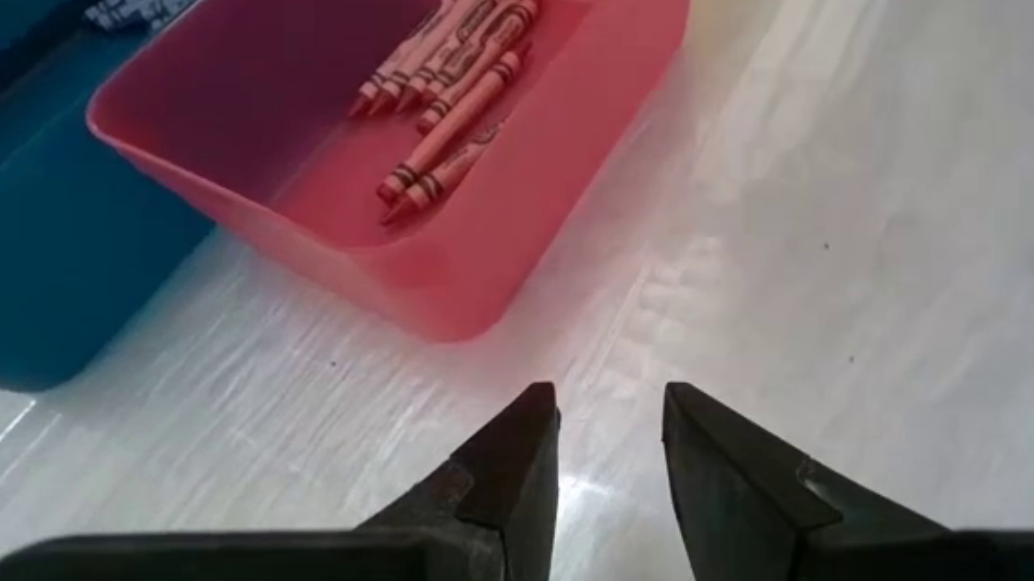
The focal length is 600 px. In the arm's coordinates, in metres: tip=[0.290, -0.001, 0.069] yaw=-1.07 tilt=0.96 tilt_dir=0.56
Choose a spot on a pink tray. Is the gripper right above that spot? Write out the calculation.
Pink tray: at (221, 107)
Going straight down, the gripper lands at: (610, 516)
Error right in the picture ~ -0.125 m
Error up in the picture ~ 0.124 m
Picture right, in the arm's axes = (cos(yaw), sin(yaw)) = (cos(-1.07), sin(-1.07)) = (0.480, -0.877)
Picture up, in the arm's axes = (-sin(yaw), cos(yaw)) = (0.877, 0.480)
Move = error right * picture right + error up * picture up = -0.125 * (0.480, -0.877) + 0.124 * (0.877, 0.480) = (0.049, 0.169) m
Target = tip + move = (0.290, -0.001) + (0.049, 0.169) = (0.339, 0.168) m
Distance to move = sqrt(0.049**2 + 0.169**2) = 0.176 m
Lined up (within 0.02 m)? 0.176 >= 0.02, so no
